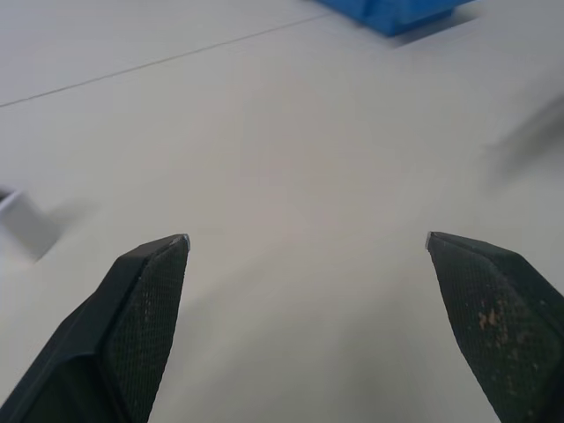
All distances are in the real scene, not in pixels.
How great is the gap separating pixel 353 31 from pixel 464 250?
31.2 centimetres

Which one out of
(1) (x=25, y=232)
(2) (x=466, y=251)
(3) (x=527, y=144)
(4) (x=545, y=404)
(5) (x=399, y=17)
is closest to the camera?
(4) (x=545, y=404)

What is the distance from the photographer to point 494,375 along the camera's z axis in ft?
0.231

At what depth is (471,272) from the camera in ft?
0.261

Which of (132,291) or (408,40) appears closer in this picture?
(132,291)

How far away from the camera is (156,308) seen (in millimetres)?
76

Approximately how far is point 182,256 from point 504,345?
79 millimetres

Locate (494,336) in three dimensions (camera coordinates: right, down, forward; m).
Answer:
(0.044, 0.025, 0.070)

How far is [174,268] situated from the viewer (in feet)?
0.294

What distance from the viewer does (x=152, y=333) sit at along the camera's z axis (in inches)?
2.87

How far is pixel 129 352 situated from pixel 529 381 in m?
0.072

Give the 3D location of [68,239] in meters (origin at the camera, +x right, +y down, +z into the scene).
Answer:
(-0.109, 0.013, 0.175)

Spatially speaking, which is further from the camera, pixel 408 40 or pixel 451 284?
pixel 408 40

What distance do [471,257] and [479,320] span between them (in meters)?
0.014

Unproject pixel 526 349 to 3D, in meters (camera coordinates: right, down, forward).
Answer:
(0.044, 0.024, 0.061)

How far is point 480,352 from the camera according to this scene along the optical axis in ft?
0.247

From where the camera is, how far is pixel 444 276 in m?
0.094

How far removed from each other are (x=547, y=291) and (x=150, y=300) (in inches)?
3.05

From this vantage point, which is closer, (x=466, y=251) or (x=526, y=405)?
(x=526, y=405)

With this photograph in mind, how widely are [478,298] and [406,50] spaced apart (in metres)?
0.296

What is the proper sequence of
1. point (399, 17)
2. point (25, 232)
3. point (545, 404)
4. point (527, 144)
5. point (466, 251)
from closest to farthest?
point (545, 404) → point (466, 251) → point (25, 232) → point (527, 144) → point (399, 17)

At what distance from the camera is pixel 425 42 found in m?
0.322

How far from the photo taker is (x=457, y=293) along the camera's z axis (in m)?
0.086
